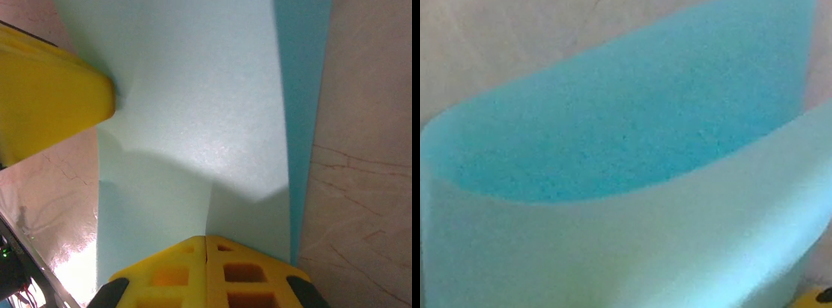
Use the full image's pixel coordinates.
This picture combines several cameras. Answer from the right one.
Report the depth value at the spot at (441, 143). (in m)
The spot at (441, 143) sits about 0.07 meters away.
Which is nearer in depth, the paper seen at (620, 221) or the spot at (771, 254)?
Looks like the paper seen at (620, 221).
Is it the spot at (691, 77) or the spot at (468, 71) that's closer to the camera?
The spot at (468, 71) is the nearer one.
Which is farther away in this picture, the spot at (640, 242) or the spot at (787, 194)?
The spot at (787, 194), I'd say.
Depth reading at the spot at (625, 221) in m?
It's 0.09 meters away.
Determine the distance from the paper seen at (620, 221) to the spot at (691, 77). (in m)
Looks like 0.03 meters.
